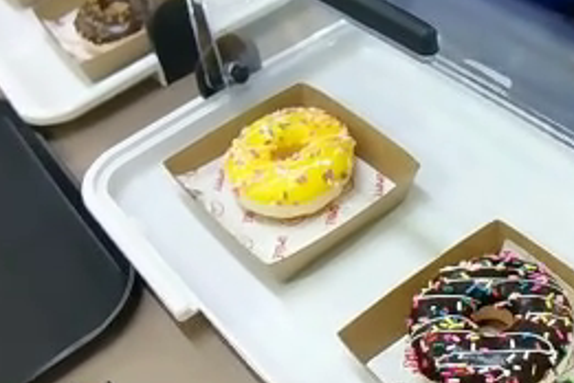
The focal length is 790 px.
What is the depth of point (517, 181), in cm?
55.9
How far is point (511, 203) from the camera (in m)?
0.55
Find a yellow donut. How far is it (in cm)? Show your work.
Position in the image: (291, 161)
Edge pixels: (233, 192), (348, 135)
Apparent size = √((348 − 233)² + (192 − 135)²) = 128 px
Real size ≈ 8.9 cm
Depth = focal length × real size ÷ apparent size = 790 × 8.9 ÷ 128 = 54.9 cm
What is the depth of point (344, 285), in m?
0.51
